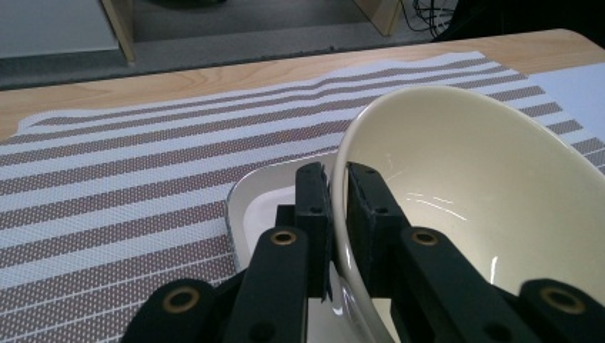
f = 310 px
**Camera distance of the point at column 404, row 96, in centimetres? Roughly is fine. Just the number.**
15

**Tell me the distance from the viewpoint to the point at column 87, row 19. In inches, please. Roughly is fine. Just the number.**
40

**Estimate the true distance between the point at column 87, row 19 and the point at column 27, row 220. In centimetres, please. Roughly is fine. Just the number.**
114

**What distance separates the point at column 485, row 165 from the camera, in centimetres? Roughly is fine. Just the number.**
17

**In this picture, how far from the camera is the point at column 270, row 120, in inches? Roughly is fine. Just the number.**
9

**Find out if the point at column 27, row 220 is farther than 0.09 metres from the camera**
yes

